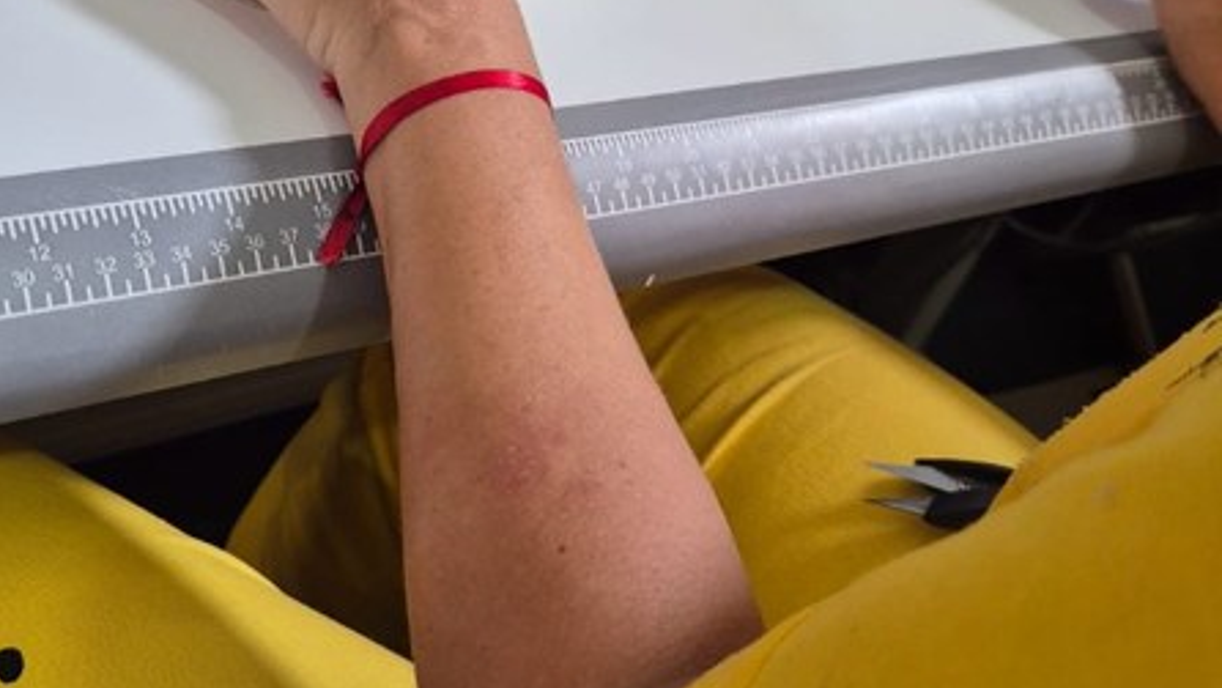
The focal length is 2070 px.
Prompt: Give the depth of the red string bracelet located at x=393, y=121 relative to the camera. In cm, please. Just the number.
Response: 53.5

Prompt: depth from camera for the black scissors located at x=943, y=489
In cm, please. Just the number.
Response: 58.0

